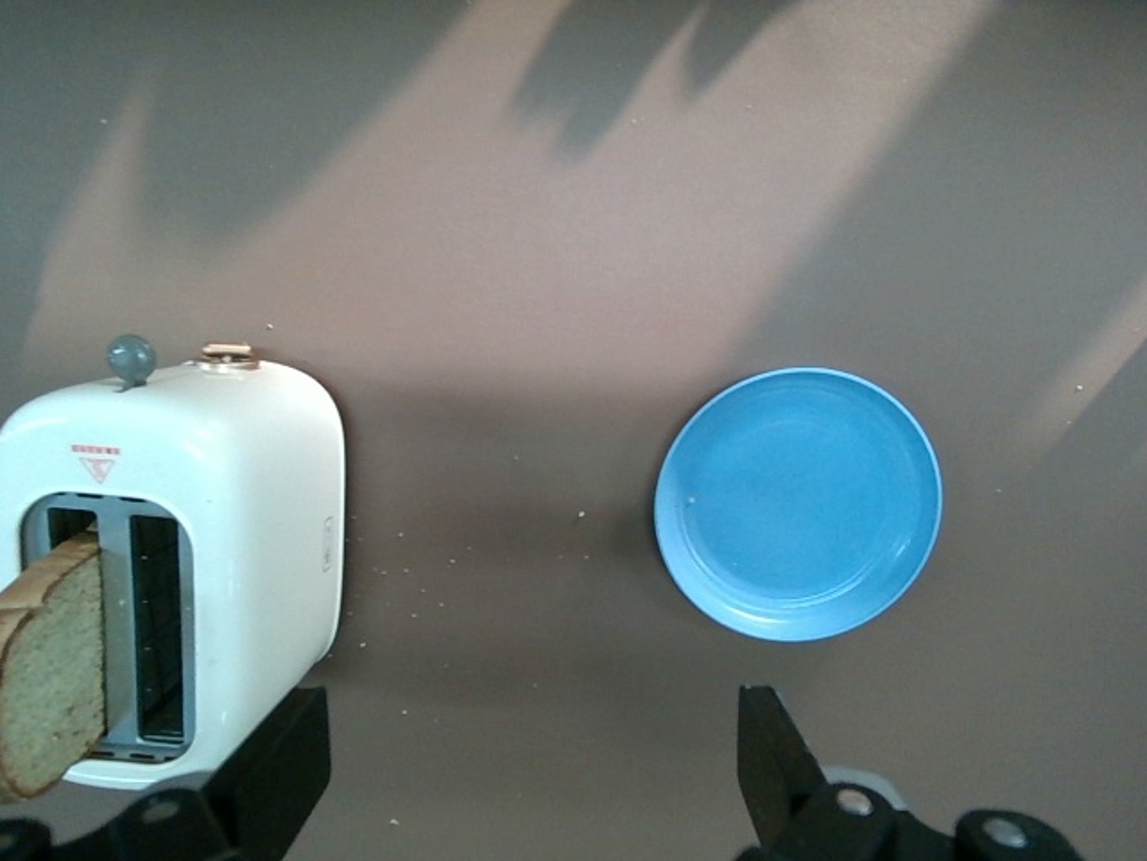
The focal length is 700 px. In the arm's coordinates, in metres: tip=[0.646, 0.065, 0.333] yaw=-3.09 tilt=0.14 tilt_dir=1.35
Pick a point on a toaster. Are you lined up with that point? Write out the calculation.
Toaster: pixel (232, 539)
Going straight down, the gripper lands at: (582, 420)
Gap right in the image ≈ -0.176 m
Gap up in the image ≈ -0.027 m
Image right, in the arm's axes = (cos(yaw), sin(yaw)) = (cos(-3.09), sin(-3.09)) = (-0.999, -0.052)
Image up, in the arm's axes = (-sin(yaw), cos(yaw)) = (0.052, -0.999)
Move = gap right · image right + gap up · image up = -0.176 · (-0.999, -0.052) + (-0.027) · (0.052, -0.999) = (0.174, 0.036) m
Target = tip + move = (0.646, 0.065) + (0.174, 0.036) = (0.820, 0.101) m
Length of the move = √(0.174² + 0.036²) = 0.178 m
Lined up (within 0.02 m)? 0.178 ≥ 0.02, so no
